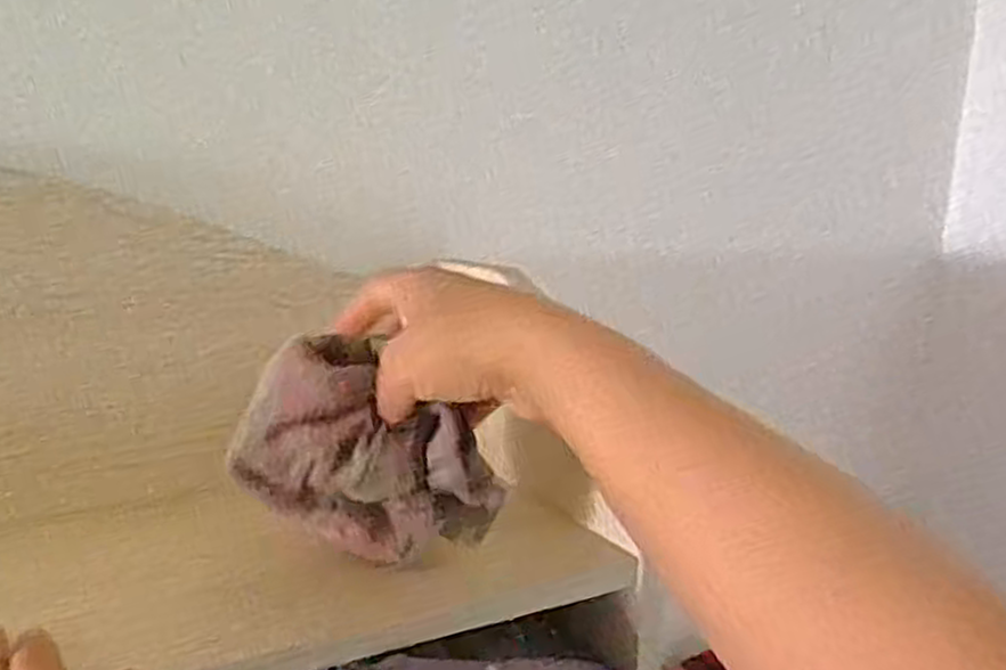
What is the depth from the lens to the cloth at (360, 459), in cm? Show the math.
Edge pixels: (260, 375), (483, 539)
Actual size across the line of sight ≈ 13.1 cm
Size in pixels = sqrt((483 - 260)^2 + (539 - 375)^2) = 277 px
Focal length ≈ 900 px
Depth = focal length * actual size / size in pixels = 900 * 13.1 / 277 = 42.6 cm
